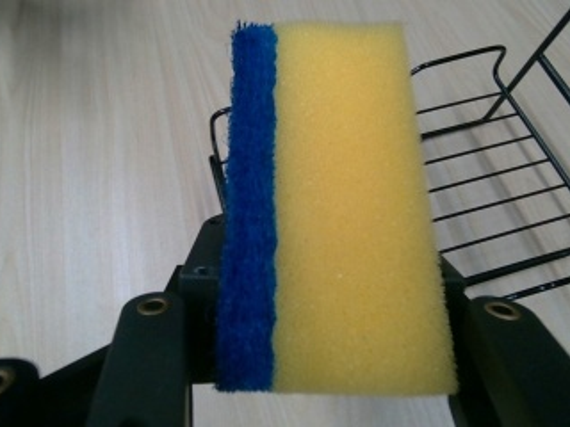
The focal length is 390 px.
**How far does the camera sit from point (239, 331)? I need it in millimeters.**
The depth is 64 millimetres.

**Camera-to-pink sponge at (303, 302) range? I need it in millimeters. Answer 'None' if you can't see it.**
None

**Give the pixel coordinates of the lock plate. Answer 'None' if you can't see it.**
None

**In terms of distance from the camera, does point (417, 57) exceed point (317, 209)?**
Yes

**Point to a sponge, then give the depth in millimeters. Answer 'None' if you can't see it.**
(337, 209), 71 millimetres

